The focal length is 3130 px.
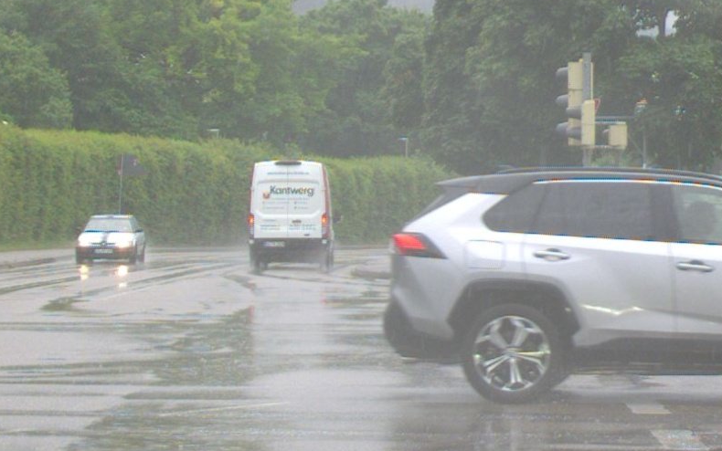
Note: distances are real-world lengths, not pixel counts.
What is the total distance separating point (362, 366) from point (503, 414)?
1.14 m

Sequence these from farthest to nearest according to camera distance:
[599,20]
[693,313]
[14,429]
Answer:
[599,20], [693,313], [14,429]

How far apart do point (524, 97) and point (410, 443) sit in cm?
4753

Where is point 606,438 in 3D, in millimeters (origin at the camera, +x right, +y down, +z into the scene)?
(1728, 1492, 22001)

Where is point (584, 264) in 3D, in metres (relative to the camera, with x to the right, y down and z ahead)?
(1.56, 0.27, 21.91)

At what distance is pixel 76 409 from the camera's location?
22.1m

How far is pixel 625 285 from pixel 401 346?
1.65 m

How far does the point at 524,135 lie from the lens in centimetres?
7003

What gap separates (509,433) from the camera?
21999mm

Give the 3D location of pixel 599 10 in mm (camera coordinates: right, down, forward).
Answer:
(4478, -4032, 58831)

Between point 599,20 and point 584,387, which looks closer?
point 584,387

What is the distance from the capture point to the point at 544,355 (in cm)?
2197

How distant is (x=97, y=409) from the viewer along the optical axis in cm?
2190

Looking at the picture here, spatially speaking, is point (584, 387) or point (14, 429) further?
point (584, 387)

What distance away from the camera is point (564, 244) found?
71.9 ft

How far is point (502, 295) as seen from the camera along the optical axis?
22.0m

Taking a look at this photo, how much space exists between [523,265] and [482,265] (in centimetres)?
29

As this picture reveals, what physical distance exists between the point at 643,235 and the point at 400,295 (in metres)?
1.99

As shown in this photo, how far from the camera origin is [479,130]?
7006cm

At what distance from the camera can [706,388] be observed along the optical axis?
21.7 meters

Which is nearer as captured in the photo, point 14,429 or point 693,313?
point 14,429

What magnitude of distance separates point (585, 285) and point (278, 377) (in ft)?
7.52

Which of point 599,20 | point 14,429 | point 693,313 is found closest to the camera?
point 14,429
